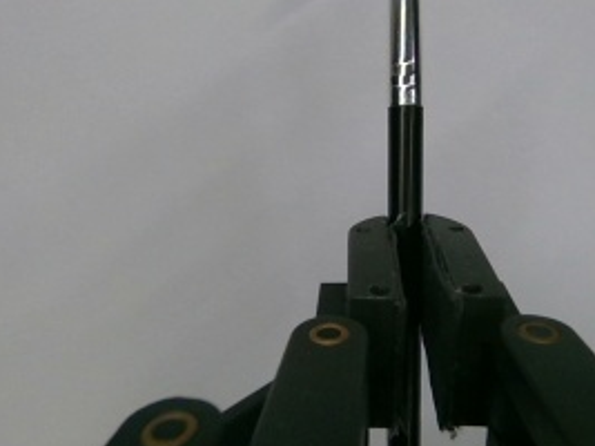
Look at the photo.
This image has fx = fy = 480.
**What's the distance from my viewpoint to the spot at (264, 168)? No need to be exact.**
Around 8 in

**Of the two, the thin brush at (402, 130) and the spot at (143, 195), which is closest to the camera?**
The thin brush at (402, 130)

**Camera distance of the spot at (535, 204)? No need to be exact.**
Around 7 in

